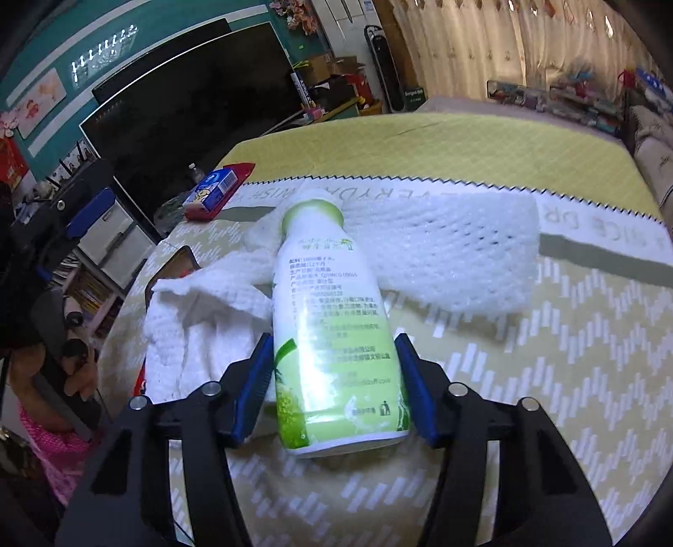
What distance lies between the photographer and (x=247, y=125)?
1488 millimetres

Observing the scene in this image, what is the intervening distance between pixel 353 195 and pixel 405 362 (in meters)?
0.173

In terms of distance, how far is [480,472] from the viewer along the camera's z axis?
0.132ft

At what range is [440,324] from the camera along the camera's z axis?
0.132 meters

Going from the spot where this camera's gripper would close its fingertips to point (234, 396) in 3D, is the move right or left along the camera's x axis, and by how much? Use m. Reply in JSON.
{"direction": "left", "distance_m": 0.033}

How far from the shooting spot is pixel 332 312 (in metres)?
0.102

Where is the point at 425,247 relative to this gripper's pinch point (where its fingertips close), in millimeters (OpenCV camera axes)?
(58, -55, 32)

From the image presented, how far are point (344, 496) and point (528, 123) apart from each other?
14.25 inches

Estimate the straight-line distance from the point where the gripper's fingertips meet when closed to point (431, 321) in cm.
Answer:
5.4

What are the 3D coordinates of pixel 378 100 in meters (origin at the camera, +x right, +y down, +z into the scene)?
(0.397, -1.572, 1.910)

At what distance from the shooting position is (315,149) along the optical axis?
30.5cm

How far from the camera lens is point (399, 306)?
0.147 m

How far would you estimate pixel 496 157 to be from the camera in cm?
19.1

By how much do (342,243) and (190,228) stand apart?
0.276m

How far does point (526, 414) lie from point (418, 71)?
9.434ft

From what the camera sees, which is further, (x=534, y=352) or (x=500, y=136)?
(x=500, y=136)

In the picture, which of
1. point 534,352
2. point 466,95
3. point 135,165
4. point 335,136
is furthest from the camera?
point 466,95

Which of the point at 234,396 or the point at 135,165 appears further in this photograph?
the point at 135,165

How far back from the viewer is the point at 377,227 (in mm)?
189

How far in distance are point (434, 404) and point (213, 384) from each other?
0.071 metres

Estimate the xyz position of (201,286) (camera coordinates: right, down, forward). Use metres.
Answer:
(-0.068, 0.006, 0.121)

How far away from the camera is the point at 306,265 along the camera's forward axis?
0.386 ft

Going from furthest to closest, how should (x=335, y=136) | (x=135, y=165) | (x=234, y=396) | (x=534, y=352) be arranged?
(x=135, y=165), (x=335, y=136), (x=534, y=352), (x=234, y=396)

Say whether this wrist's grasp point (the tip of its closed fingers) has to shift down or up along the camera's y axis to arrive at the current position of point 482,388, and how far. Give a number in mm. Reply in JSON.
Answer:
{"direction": "down", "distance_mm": 19}

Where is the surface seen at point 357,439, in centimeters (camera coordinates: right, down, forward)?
(0.8, 5.4, 7.3)

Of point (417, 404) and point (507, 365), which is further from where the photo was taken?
point (507, 365)

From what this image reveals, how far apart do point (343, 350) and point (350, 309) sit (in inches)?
0.71
